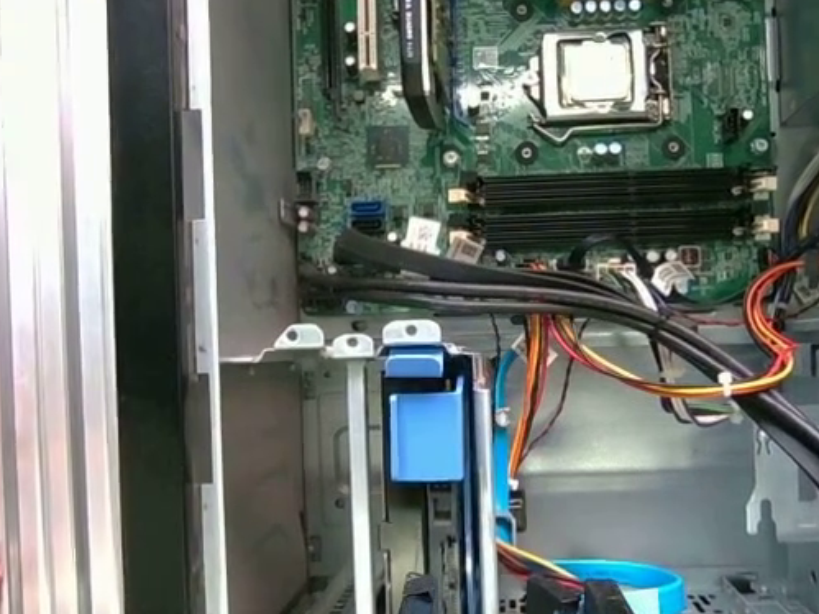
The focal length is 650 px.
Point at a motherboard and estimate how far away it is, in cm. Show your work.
Position in the image: (509, 104)
Opposite edges: (296, 123), (770, 123)
Size in pixels = 770 − 296 = 474 px
Real size ≈ 24.5 cm
Distance from the camera = focal length × real size / size in pixels = 650 × 24.5 / 474 = 33.6 cm
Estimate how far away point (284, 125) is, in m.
0.329
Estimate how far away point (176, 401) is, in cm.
18.0
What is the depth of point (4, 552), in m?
0.362
